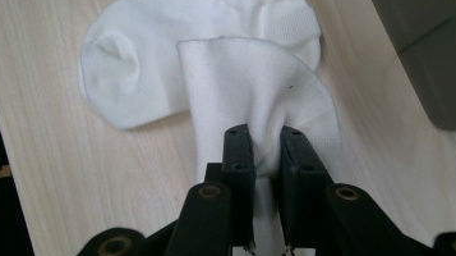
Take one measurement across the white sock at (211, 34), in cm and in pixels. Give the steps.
True size ≈ 14.9 cm
Opposite edges: (79, 79), (306, 3)
Size in the image = √((306 - 79)² + (79 - 3)²) = 239 px
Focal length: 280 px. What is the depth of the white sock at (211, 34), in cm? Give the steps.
Distance = focal length × true size / size in the image = 280 × 14.9 / 239 = 17.5 cm
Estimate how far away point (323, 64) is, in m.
0.173
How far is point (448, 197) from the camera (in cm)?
16.5
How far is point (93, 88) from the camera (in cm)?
16.6
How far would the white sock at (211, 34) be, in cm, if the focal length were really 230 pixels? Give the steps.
Distance = focal length × true size / size in the image = 230 × 14.9 / 239 = 14.3 cm
